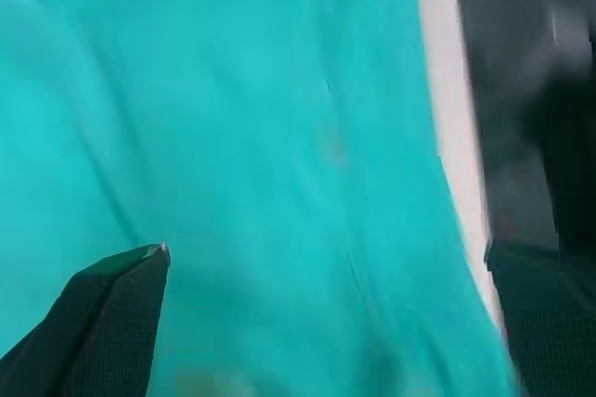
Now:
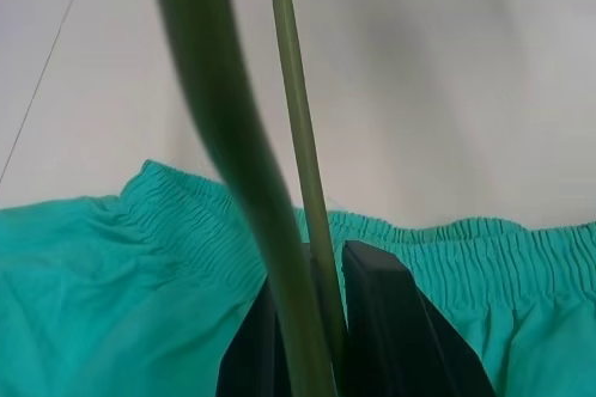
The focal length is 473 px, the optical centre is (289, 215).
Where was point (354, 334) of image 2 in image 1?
on the gripper
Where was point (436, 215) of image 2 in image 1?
out of view
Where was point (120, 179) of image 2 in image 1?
out of view
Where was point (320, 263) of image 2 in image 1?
on the gripper
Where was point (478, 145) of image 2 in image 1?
out of view
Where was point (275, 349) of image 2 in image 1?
on the gripper
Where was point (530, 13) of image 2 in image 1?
out of view
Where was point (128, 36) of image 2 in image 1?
out of view
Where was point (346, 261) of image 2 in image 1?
on the gripper
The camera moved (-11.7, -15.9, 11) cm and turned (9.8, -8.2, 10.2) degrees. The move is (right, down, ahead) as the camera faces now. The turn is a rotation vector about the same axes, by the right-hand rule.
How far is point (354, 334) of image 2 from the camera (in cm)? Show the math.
Match in image 1: it moves with the camera, so can't triangulate
Depth by eye ≈ 7.6 cm
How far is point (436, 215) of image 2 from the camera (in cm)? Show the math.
Match in image 1: out of view, so can't triangulate
Depth by eye ≈ 18.9 cm
